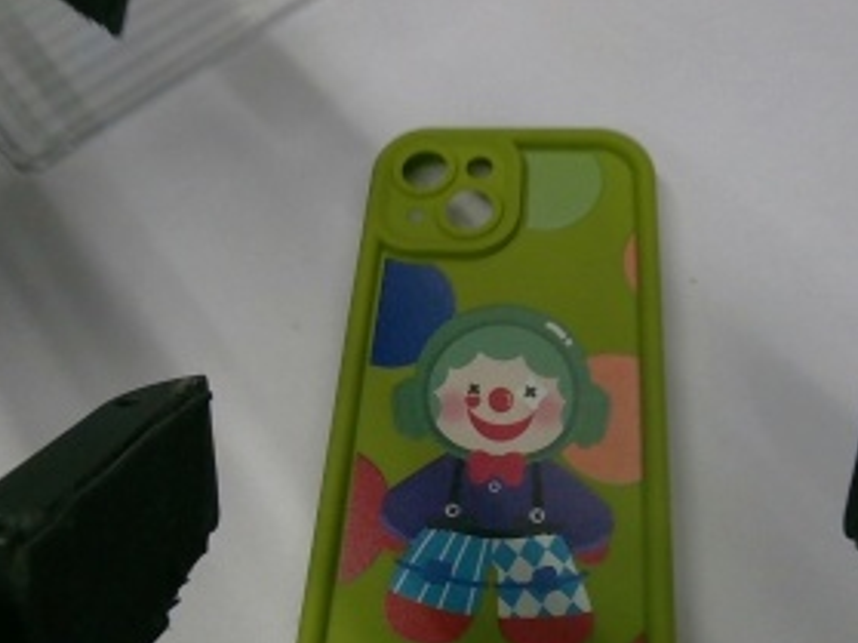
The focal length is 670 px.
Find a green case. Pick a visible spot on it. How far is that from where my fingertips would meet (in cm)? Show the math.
Where the fingertips would meet: at (517, 389), depth ≈ 11.2 cm
Green case: at (490, 610), depth ≈ 13.5 cm
Ahead = object depth - fingertip depth = 13.5 - 11.2 = 2.3 cm
Right of the fingertips ≈ -0.4 cm
Down from the fingertips ≈ 4.6 cm
Straight-line distance = √(ahead² + right² + down²) = √(2.3² + (-0.4)² + 4.6²) = 5.2 cm
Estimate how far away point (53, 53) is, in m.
0.229
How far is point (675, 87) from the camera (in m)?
0.198
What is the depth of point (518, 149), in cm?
18.0
